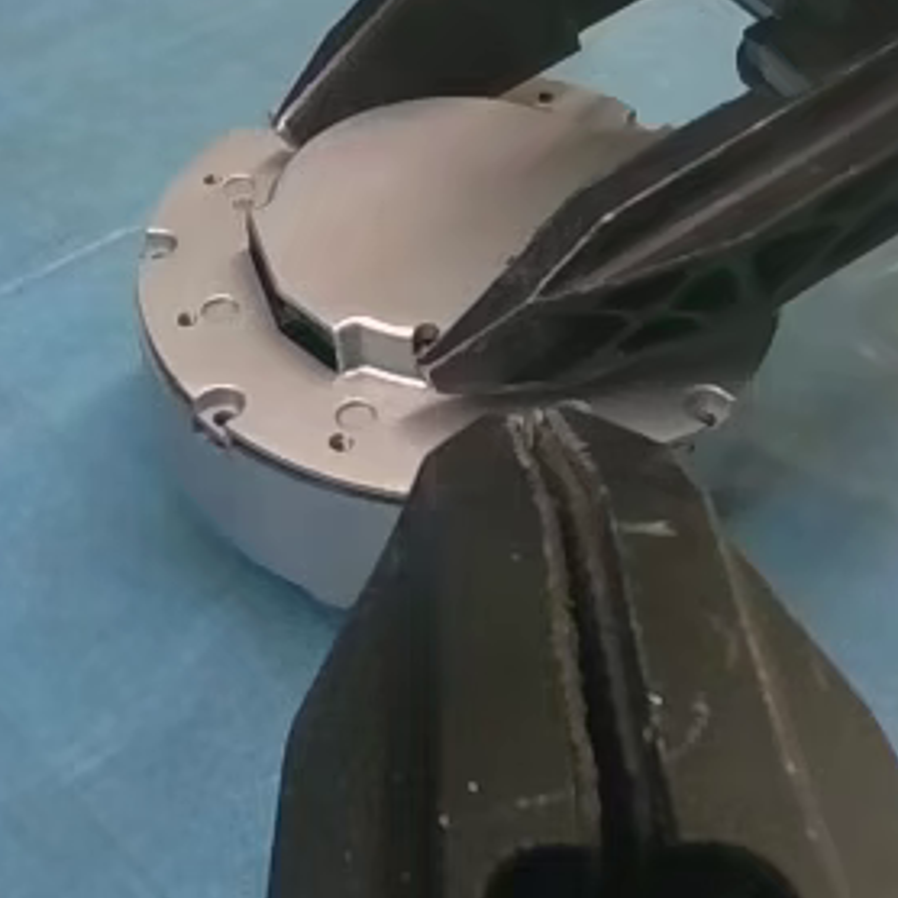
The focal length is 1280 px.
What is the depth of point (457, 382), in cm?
15.8
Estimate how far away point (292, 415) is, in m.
0.163
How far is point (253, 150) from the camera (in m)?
0.204
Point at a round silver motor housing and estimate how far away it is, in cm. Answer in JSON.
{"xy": [302, 272], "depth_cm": 17.4}
